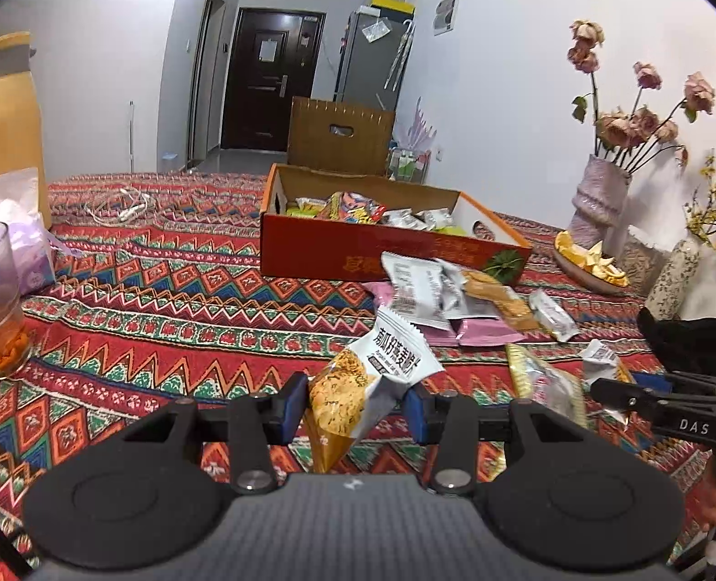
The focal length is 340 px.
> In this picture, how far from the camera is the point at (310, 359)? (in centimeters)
Roughly 26.0 centimeters.
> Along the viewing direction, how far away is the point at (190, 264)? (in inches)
It's 13.4 inches away.
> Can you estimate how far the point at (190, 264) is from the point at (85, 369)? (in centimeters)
Roughly 17.5 centimeters in a straight line.
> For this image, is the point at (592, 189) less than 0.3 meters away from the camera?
Nope.
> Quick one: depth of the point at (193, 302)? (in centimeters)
Roughly 28.9 centimeters from the viewpoint.
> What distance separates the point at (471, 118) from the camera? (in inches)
59.5 inches or so.
